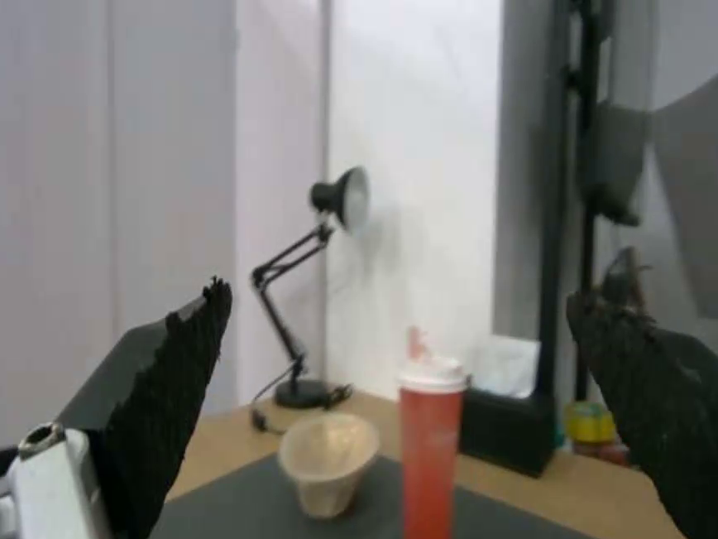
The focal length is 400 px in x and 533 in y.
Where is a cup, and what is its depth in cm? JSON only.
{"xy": [429, 459], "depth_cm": 47.2}
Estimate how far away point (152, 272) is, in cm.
120.1
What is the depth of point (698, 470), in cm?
8.2
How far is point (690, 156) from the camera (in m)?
1.53
